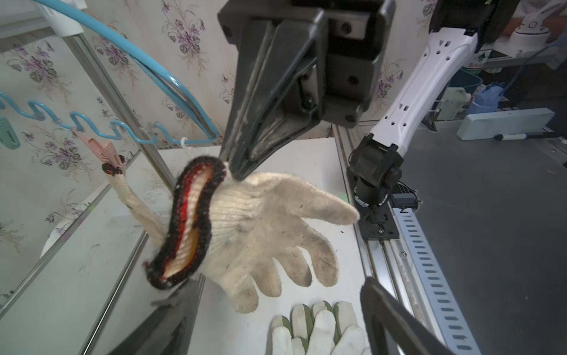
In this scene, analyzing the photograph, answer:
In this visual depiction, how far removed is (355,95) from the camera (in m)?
0.13

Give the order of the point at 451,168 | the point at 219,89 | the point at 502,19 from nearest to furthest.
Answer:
the point at 502,19
the point at 451,168
the point at 219,89

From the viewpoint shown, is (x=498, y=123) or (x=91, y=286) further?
(x=498, y=123)

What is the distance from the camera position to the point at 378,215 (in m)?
0.42

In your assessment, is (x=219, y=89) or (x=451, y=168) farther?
(x=219, y=89)

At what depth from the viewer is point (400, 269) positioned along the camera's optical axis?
35.8cm

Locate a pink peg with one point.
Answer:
(101,147)

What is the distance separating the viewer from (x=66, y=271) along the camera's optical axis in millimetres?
440

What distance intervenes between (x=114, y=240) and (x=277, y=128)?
1.842 ft

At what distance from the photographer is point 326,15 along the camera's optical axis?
4.15 inches

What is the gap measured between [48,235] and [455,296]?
902 mm

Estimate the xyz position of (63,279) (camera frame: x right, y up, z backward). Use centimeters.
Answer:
(-46.7, -21.0, -42.9)

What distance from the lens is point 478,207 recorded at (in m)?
0.42

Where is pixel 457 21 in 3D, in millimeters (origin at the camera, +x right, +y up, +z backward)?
(275, 222, -308)

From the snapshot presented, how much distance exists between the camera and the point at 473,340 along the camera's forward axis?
28.2 cm

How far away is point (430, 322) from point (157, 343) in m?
0.39

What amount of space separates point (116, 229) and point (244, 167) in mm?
570

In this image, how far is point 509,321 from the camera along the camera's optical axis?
29.2 centimetres
